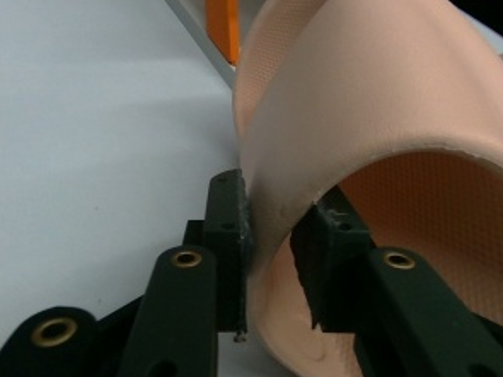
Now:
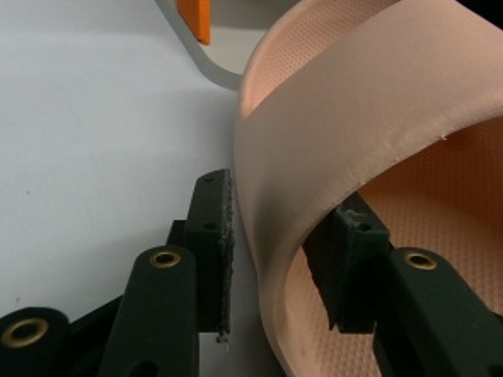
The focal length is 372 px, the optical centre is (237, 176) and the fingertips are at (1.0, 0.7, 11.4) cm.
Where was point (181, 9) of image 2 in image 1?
[211, 34]
